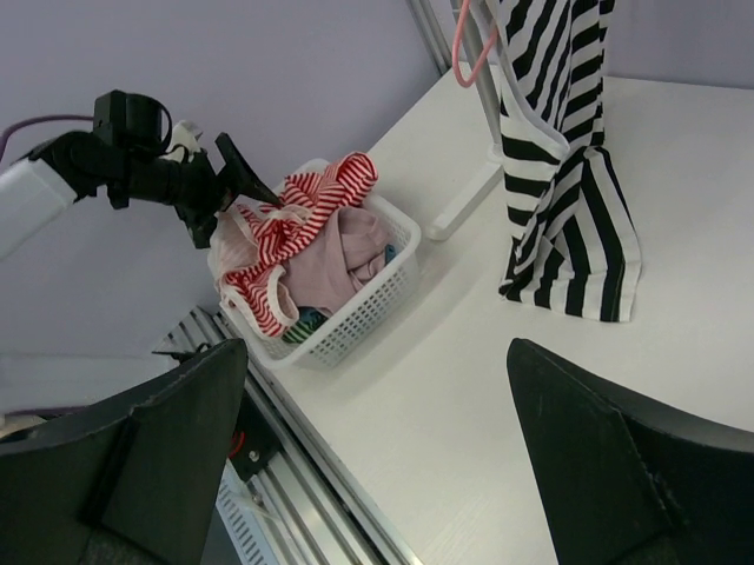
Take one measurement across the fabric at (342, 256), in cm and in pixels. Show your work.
True size ≈ 15.7 cm
Endpoints: (298, 304), (377, 219)
Size in the image = √((377 − 298)² + (304 − 219)²) = 116 px
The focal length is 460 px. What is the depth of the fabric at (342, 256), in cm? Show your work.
Depth = focal length × true size ÷ size in the image = 460 × 15.7 ÷ 116 = 62.3 cm
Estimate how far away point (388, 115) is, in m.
0.987
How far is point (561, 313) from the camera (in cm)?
54.3
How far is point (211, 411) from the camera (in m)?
0.118
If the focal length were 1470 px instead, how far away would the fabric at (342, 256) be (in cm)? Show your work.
Depth = focal length × true size ÷ size in the image = 1470 × 15.7 ÷ 116 = 199.0 cm
